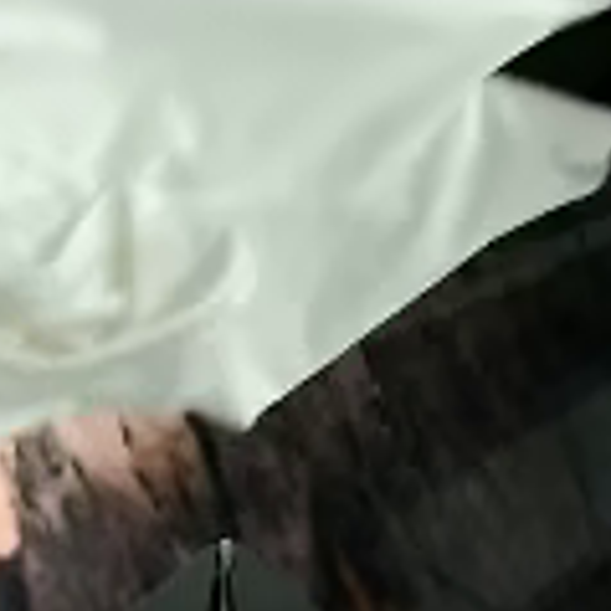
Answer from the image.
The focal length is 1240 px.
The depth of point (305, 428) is 602 mm.
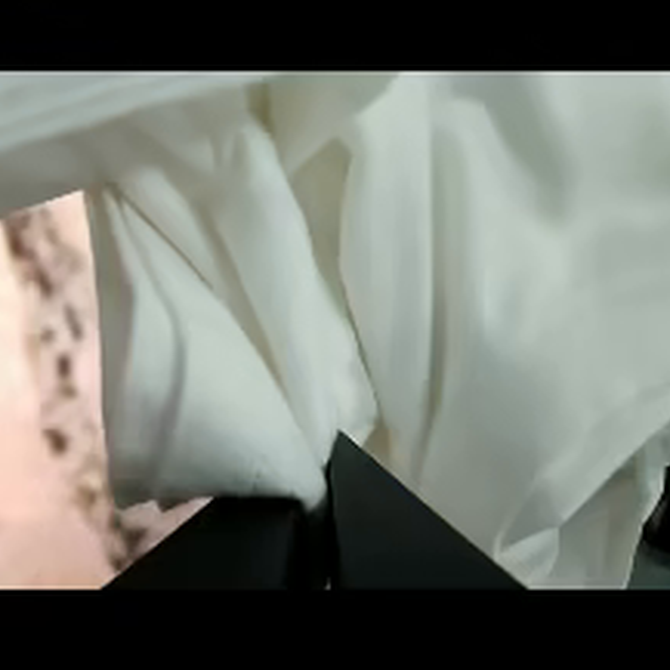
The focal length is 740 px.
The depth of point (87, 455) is 220 mm.
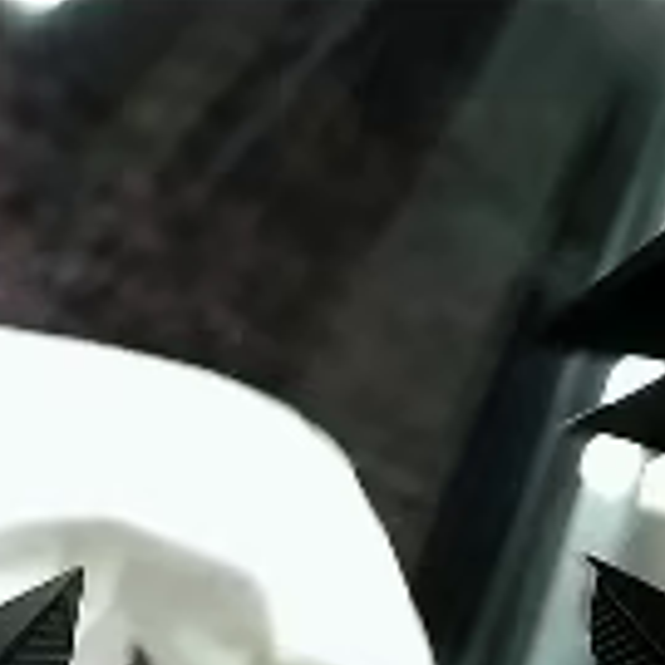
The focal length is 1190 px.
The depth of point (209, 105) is 633 mm.
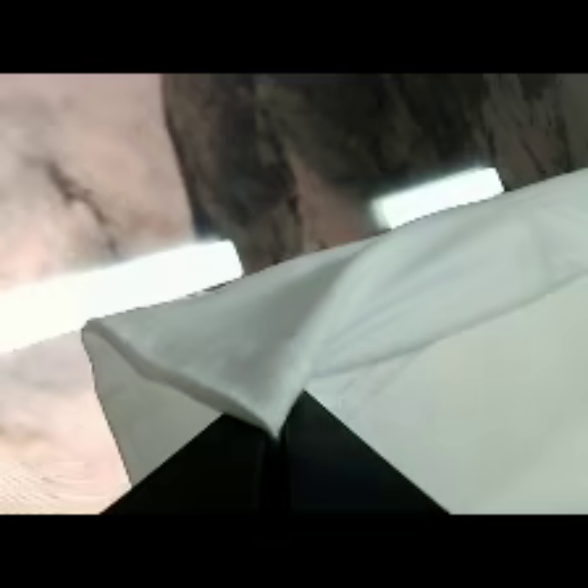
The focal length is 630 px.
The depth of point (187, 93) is 318 mm.
